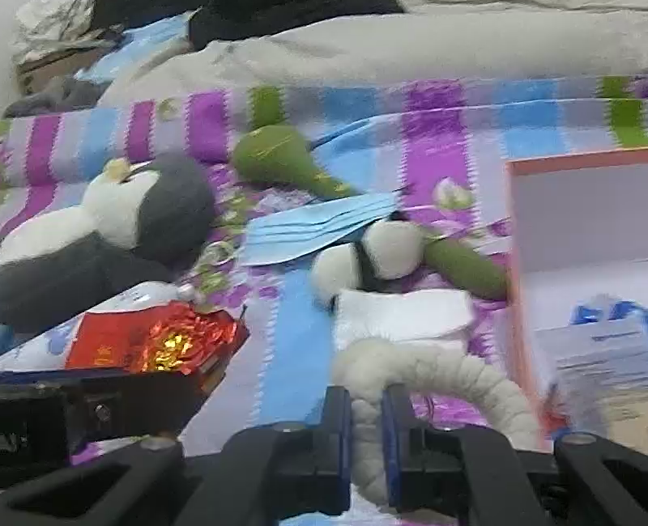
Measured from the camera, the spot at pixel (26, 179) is 959mm away.
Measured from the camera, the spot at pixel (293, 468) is 103mm away.
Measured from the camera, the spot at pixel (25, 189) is 960mm away.
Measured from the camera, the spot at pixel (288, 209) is 670mm away.
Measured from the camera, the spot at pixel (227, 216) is 717mm away.
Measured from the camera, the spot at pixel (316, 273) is 557mm away.
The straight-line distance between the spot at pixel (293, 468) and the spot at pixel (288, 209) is 576mm.
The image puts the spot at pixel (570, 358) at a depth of 358mm.
